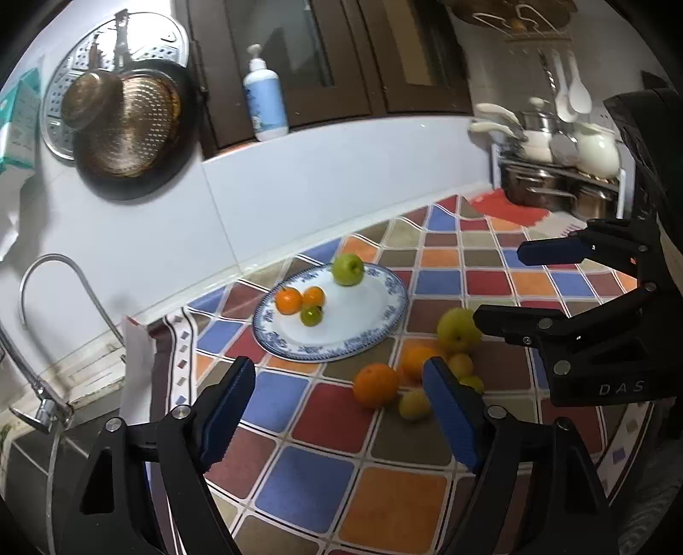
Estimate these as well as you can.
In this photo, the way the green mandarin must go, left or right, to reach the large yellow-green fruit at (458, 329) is right.
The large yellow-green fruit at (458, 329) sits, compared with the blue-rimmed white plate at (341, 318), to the right in the photo.
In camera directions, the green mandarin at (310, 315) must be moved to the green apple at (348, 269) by 5 cm to the right, 6 cm up and 5 cm forward.
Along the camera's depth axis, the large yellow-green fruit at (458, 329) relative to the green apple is closer.
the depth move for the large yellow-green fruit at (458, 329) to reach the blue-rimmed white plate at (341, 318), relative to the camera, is farther
